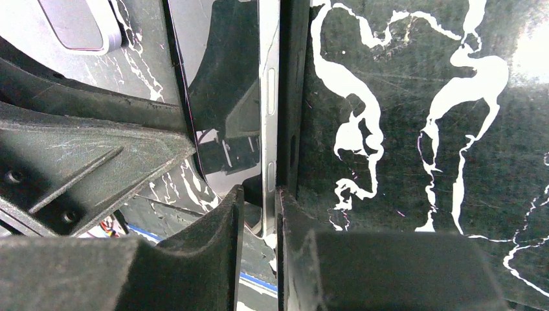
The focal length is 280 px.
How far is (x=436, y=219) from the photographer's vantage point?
4.85 inches

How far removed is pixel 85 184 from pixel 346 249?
0.495 feet

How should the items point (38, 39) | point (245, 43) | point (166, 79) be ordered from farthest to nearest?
point (38, 39)
point (166, 79)
point (245, 43)

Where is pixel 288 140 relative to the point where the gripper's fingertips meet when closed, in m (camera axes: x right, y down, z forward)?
(0.014, -0.026, -0.020)

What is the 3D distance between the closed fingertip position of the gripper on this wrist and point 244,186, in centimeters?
0.9

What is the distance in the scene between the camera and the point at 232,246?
82 millimetres

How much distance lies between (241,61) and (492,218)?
119 millimetres

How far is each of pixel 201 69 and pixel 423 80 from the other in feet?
0.308

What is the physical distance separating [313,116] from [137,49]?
0.126 metres

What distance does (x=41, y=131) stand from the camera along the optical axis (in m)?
0.119

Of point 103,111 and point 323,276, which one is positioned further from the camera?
point 103,111

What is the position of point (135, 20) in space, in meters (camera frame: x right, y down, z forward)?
(-0.083, -0.082, 0.165)

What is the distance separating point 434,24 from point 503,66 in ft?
0.079

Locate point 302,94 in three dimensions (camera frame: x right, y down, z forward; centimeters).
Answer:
(1.3, -2.9, 12.8)

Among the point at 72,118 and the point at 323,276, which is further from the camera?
the point at 72,118

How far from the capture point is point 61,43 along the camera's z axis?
207 mm

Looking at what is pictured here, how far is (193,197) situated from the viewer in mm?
239

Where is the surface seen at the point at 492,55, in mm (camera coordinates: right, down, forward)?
(66, -31, 84)

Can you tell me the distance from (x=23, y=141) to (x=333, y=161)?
0.138 metres

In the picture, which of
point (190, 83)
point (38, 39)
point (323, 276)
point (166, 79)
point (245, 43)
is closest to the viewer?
point (323, 276)

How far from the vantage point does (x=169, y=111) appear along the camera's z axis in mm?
173

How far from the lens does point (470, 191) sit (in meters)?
0.109

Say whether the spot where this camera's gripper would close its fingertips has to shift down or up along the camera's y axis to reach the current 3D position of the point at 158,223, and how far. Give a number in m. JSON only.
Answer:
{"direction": "down", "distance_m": 0.058}

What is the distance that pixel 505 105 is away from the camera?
0.089 meters

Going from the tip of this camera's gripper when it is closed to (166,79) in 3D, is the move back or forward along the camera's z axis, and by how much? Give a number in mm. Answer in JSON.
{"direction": "forward", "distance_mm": 28}

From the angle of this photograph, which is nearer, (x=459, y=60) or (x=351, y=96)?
(x=459, y=60)

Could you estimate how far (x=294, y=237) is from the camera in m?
0.078
